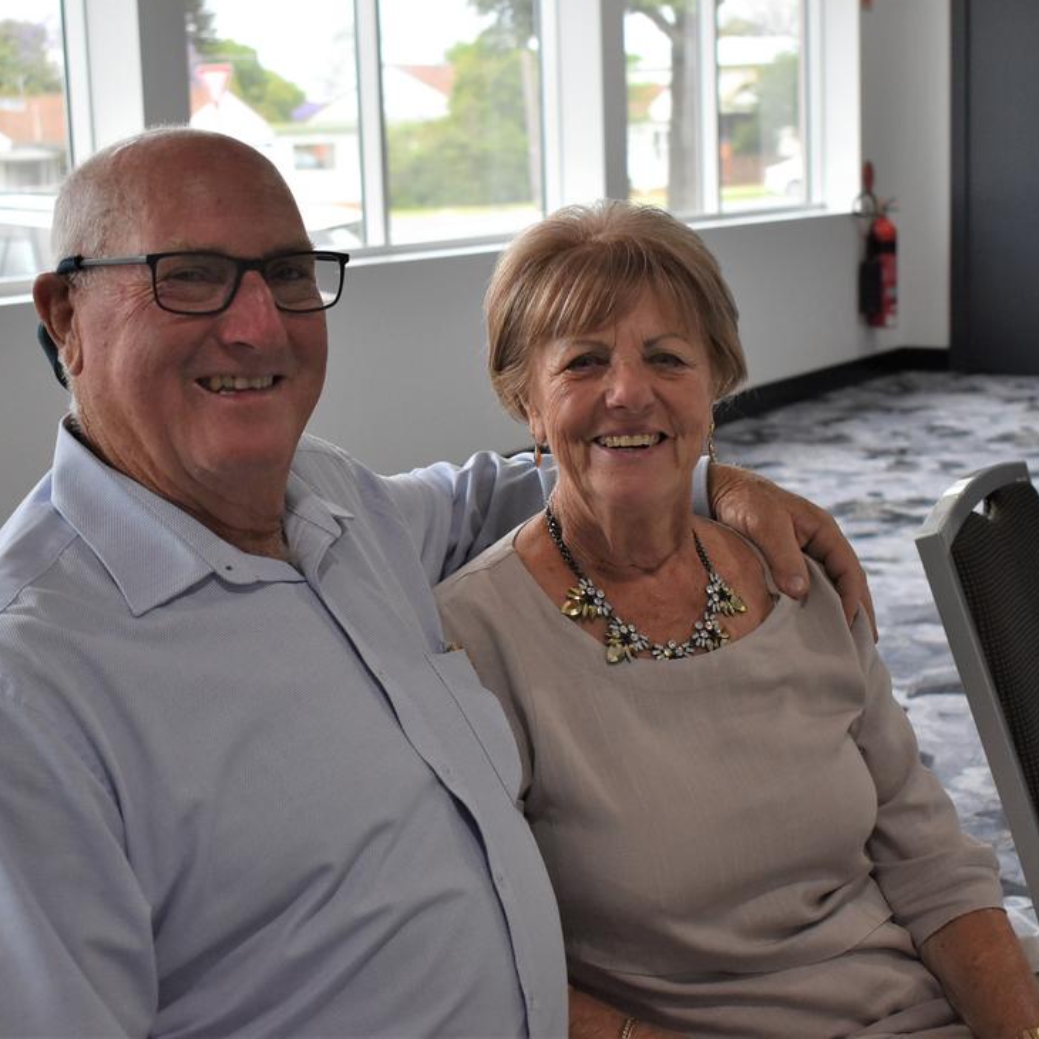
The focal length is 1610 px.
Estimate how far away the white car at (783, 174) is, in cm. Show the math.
Edge pixels: (789, 157), (789, 197)
Physical span ≈ 24.7 cm
Span in the image = 197 − 157 = 40 px
Depth = focal length × physical span / span in the image = 1610 × 24.7 / 40 = 994.2 cm
